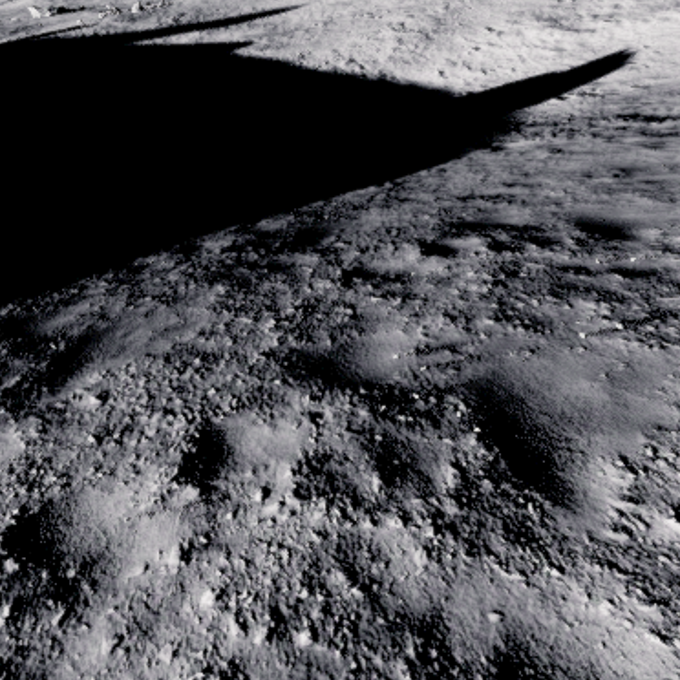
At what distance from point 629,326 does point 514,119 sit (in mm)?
20339

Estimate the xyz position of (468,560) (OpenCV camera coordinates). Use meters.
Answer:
(0.61, 1.02, 2.86)

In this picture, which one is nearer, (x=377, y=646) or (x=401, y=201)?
(x=377, y=646)

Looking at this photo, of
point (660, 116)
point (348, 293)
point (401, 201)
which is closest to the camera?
point (348, 293)

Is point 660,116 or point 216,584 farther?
point 660,116

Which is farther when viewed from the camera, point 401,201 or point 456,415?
point 401,201

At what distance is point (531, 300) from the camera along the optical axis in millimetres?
5154

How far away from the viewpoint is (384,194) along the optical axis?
11743 mm

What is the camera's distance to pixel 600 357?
13.4 ft

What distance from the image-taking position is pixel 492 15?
3947 centimetres

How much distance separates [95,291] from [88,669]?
5.73 m

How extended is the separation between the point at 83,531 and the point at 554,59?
33983mm

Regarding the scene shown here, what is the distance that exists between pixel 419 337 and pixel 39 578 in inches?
119

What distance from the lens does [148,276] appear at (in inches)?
314

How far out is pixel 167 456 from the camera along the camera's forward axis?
13.1 feet

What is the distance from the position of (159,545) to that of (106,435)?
4.36ft

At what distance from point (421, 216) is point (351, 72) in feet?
106

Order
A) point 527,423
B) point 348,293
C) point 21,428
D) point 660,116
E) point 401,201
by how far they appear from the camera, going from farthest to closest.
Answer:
point 660,116
point 401,201
point 348,293
point 21,428
point 527,423

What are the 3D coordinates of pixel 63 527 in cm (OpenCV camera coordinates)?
(-161, 107, 359)

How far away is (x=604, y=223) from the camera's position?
6806 millimetres

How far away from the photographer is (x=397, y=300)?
5.70 metres

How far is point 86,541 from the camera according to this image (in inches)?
135

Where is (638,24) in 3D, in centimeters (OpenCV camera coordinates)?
(1654, -1748, 3025)
